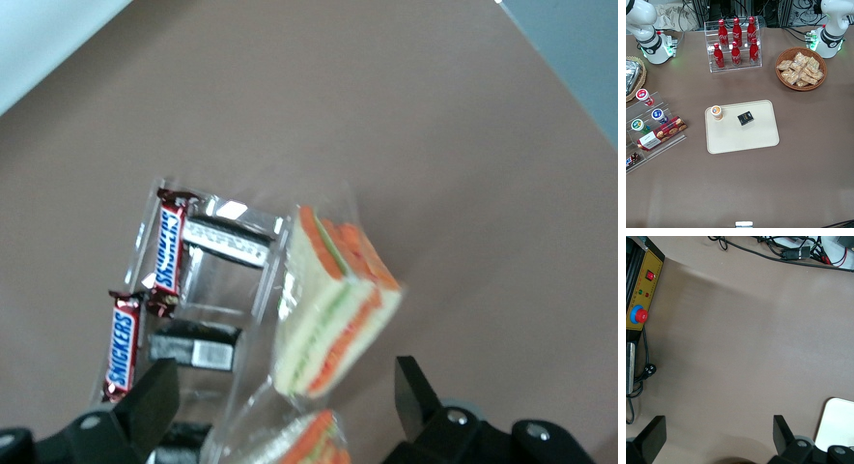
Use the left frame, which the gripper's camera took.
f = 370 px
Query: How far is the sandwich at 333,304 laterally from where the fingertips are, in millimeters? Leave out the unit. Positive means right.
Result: 21
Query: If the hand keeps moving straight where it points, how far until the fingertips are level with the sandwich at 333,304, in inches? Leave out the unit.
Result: 2.4
